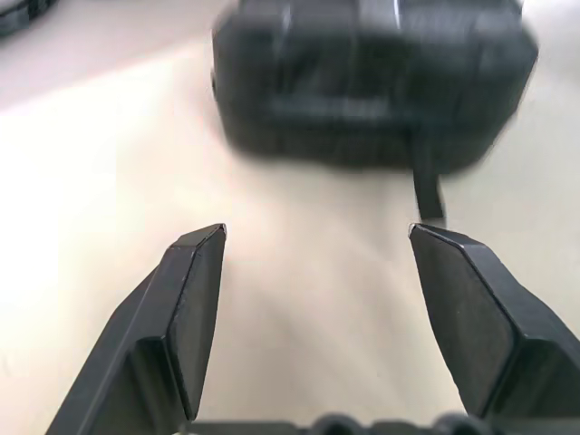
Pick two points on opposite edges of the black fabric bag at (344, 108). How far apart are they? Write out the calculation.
Physical size: about 12.6 cm
Edges: (219, 108), (516, 108)
Size in the image = 516 - 219 = 297 px
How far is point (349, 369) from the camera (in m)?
0.11
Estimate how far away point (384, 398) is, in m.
0.10
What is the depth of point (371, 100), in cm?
14.5
